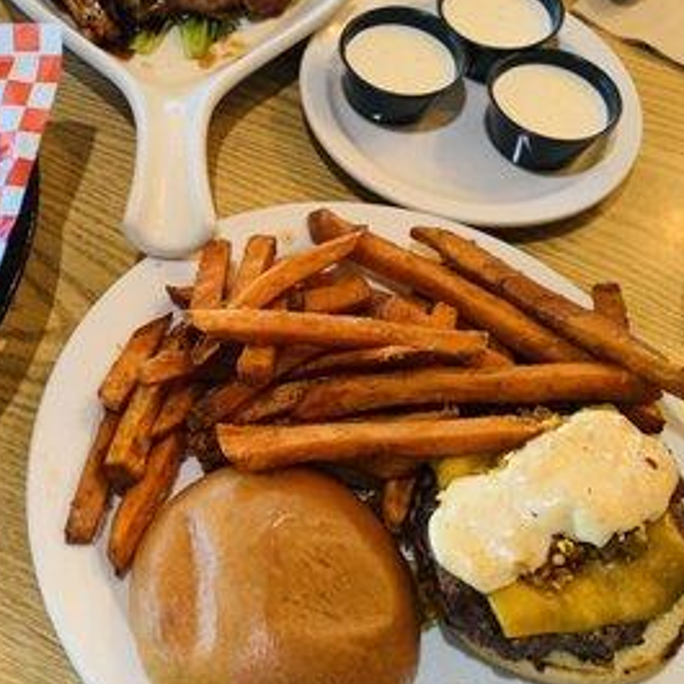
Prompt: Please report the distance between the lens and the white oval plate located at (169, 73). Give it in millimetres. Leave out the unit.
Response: 618

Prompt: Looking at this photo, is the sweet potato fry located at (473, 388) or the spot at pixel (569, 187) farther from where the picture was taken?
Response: spot at pixel (569, 187)

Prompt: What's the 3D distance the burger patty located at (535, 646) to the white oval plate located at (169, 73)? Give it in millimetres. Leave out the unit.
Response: 298

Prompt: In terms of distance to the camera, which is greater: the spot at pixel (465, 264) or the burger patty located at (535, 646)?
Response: spot at pixel (465, 264)

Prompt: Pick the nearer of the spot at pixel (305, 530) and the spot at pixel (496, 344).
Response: spot at pixel (305, 530)

